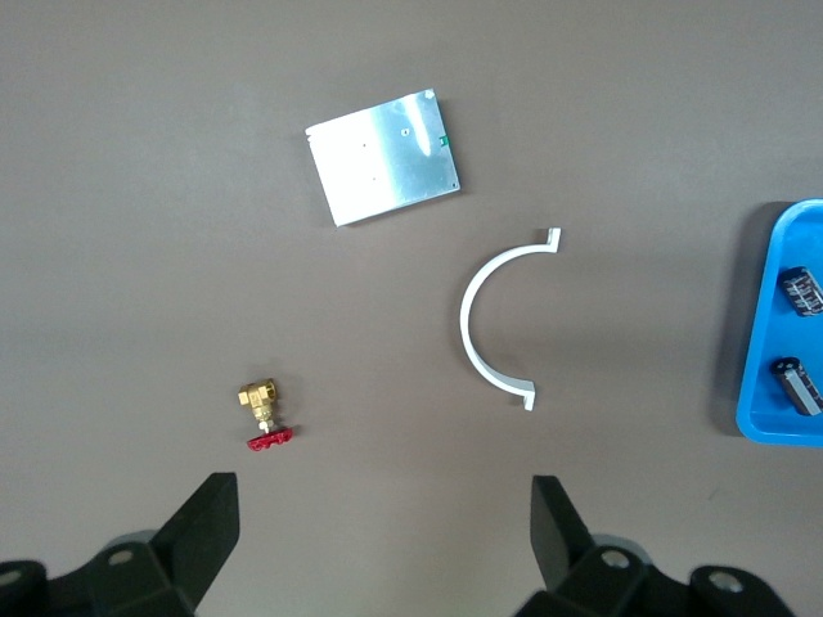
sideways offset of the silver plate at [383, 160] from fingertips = 2 cm left.
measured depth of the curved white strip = 55 cm.
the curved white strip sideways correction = 12 cm right.
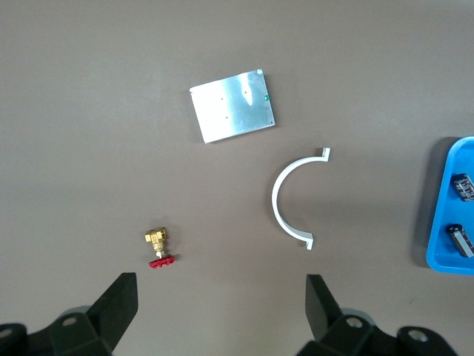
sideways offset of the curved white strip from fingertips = 14 cm right.
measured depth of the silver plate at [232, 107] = 50 cm.
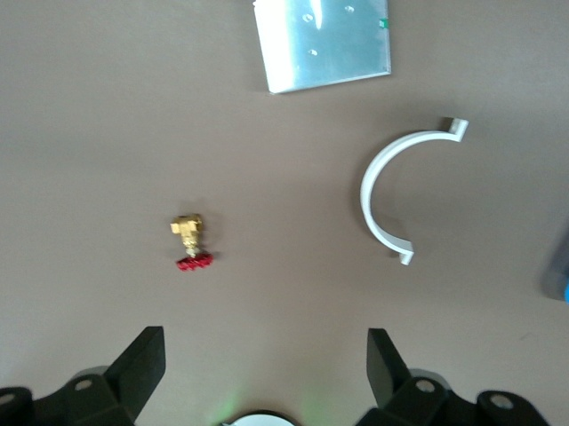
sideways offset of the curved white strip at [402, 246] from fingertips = 17 cm right.
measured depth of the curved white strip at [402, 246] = 47 cm.
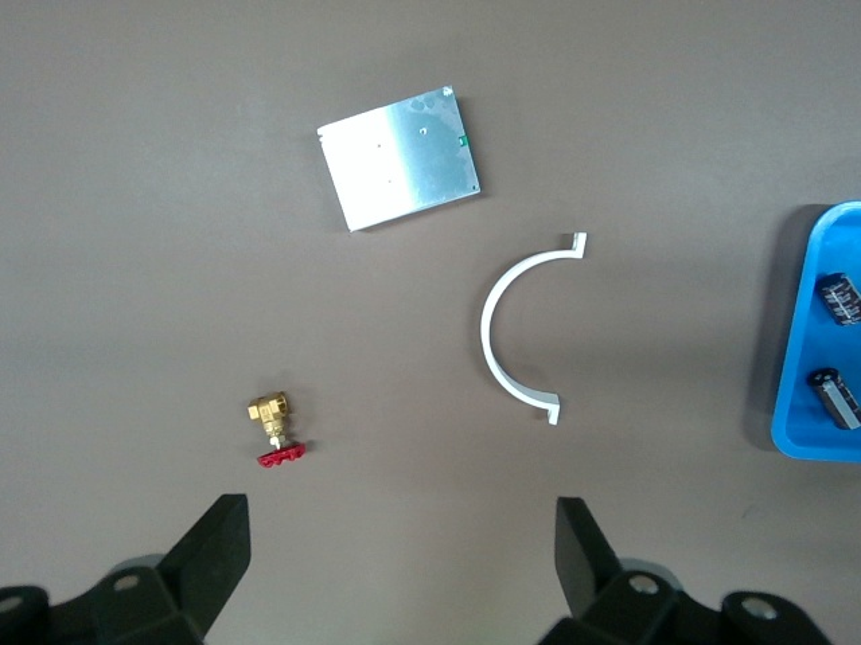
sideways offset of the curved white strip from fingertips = 12 cm right.
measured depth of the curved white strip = 55 cm.
